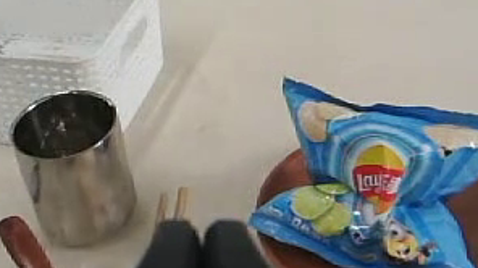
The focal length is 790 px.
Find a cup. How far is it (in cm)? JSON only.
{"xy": [70, 141], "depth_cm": 52.4}
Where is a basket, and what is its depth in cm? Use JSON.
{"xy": [73, 16], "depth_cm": 71.7}
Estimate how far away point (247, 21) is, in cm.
69.4
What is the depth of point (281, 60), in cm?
64.0
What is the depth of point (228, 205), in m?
0.52
